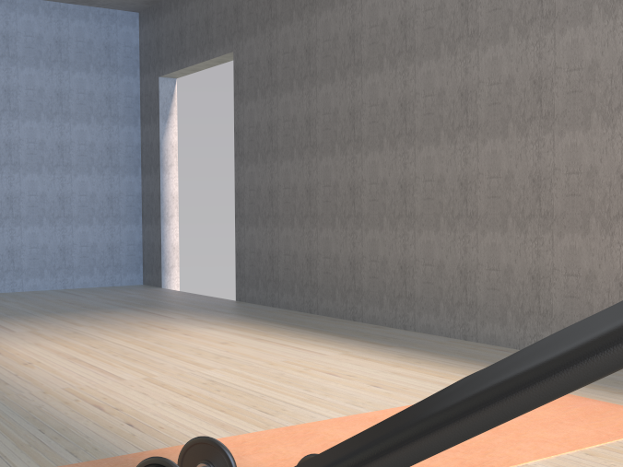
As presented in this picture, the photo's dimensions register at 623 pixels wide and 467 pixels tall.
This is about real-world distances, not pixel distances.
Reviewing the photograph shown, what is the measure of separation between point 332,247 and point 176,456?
3.35m

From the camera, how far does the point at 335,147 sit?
18.5ft

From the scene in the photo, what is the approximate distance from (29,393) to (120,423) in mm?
661

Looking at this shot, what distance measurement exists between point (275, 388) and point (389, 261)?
1965 mm

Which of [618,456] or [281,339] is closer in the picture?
[618,456]

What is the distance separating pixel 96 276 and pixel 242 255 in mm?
2092

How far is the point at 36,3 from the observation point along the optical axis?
7.62 metres

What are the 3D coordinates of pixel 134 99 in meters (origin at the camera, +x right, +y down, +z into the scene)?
(-1.80, -1.36, 8.22)

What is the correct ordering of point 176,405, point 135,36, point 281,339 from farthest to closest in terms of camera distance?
1. point 135,36
2. point 281,339
3. point 176,405

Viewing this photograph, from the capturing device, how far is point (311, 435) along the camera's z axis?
2.68 meters

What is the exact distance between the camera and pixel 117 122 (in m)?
8.12

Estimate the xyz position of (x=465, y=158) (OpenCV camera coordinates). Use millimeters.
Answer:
(861, -417, 4665)

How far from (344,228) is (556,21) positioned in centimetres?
200

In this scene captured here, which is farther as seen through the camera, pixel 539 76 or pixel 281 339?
pixel 281 339

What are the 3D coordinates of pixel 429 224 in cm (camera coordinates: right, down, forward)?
(69, -5, 491)

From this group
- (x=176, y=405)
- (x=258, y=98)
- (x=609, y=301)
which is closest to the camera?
(x=176, y=405)

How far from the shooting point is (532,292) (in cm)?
431

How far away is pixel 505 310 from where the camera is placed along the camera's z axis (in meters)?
4.45

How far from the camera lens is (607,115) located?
3.94m

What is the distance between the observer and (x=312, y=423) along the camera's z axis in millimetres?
2834

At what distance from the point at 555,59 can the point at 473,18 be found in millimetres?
623

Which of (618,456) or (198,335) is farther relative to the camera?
(198,335)

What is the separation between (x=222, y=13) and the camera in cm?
685
